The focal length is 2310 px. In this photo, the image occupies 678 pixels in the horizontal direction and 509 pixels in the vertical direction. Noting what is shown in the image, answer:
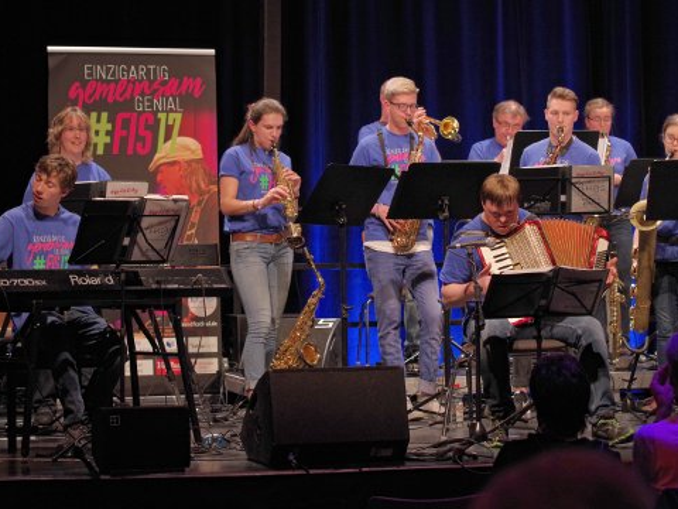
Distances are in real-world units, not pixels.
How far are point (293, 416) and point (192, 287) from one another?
5.13 ft

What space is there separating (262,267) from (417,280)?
1046 mm

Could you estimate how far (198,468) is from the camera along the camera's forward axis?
1105 cm

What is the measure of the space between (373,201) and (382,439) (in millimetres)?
2737

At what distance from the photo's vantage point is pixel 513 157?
1638cm

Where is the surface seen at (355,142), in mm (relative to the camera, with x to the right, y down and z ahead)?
(153, -1056, 21691)

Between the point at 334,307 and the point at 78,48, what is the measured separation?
4334mm

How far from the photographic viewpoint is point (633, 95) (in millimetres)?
22360

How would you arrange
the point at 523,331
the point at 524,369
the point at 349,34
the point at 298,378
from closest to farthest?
1. the point at 298,378
2. the point at 523,331
3. the point at 524,369
4. the point at 349,34

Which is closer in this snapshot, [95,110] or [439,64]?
[95,110]

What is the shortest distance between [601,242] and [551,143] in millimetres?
3235

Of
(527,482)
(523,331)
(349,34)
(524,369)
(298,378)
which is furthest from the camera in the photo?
(349,34)

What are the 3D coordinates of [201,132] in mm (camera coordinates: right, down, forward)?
(-1117, -991, 18738)

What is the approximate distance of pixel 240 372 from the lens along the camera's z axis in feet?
55.9

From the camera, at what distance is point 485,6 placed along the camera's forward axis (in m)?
22.2

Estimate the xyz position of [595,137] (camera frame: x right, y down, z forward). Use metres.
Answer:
(1.93, -0.88, 17.32)

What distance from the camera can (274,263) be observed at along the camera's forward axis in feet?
48.5

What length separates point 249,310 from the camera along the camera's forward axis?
47.5 feet

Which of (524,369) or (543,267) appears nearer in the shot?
(543,267)

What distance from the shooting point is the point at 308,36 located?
69.5 feet

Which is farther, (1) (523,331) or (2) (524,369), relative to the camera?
(2) (524,369)

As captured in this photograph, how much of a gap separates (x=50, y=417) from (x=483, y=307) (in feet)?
15.9

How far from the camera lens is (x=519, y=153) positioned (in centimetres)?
1653
